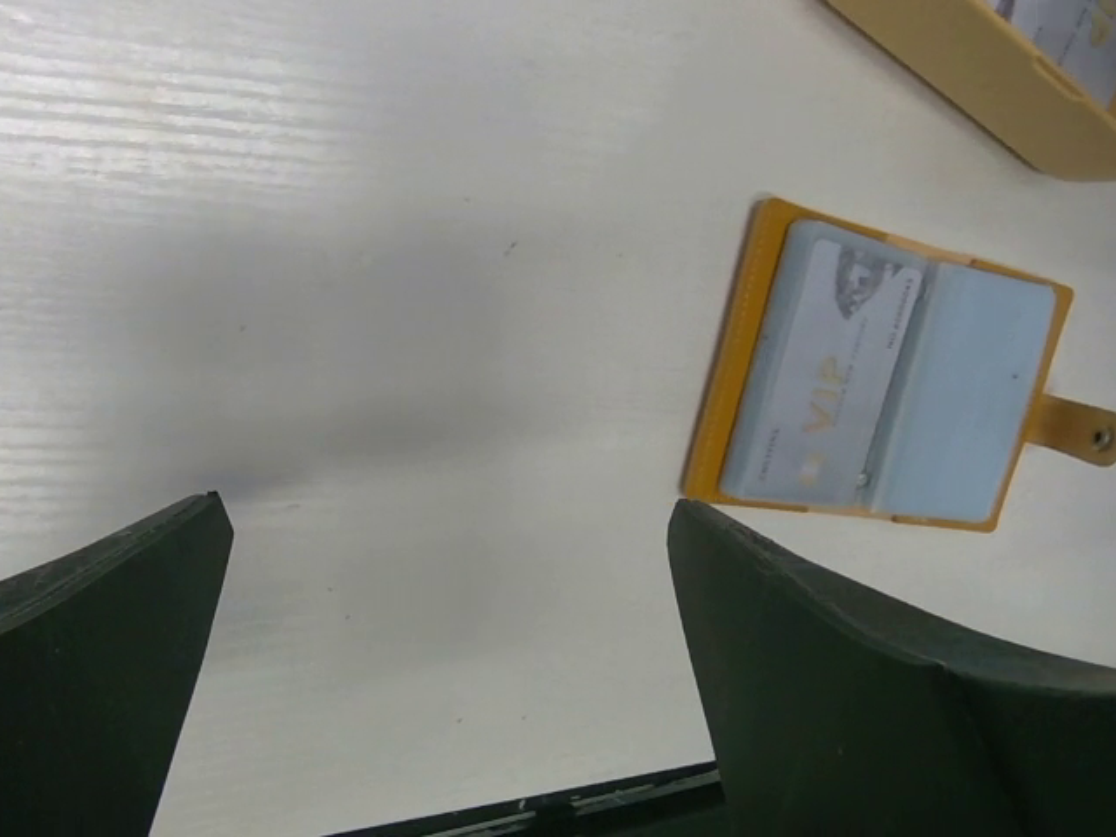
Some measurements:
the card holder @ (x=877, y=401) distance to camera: 0.272 metres.
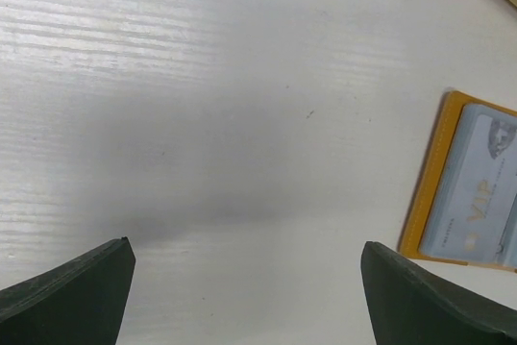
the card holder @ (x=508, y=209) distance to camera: 0.268 metres.
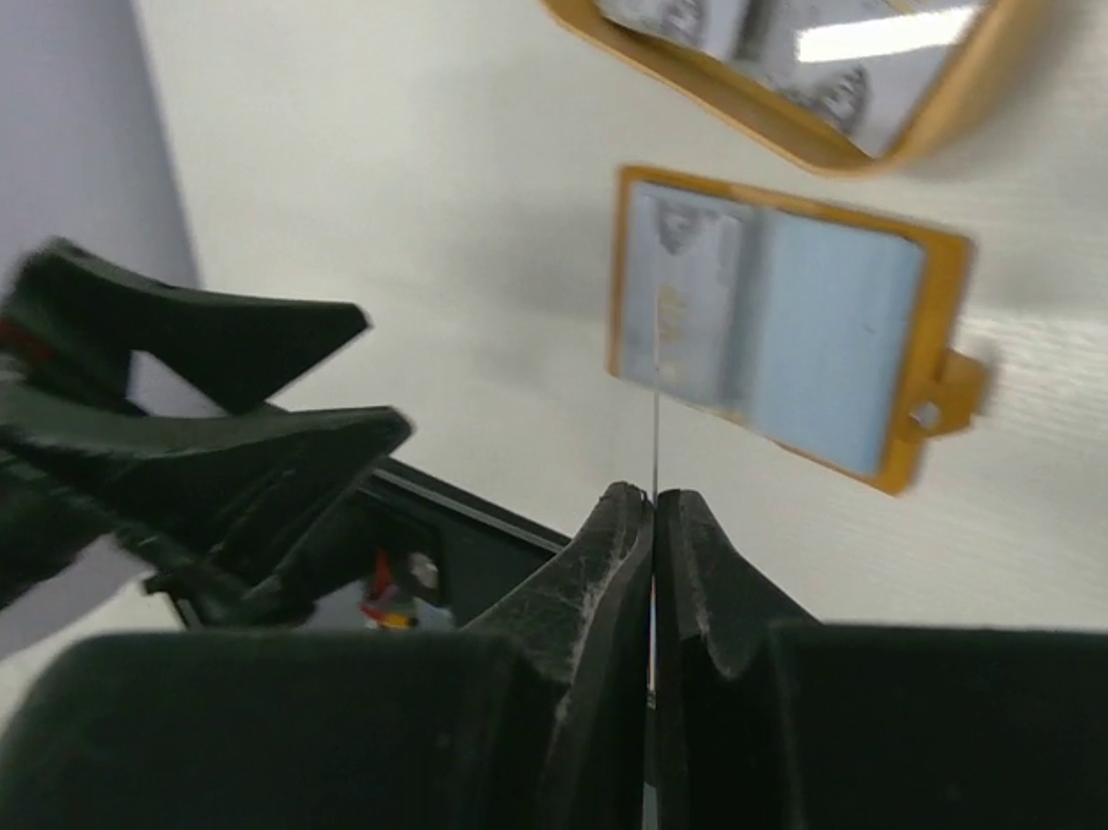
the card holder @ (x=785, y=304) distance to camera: 0.299 metres.
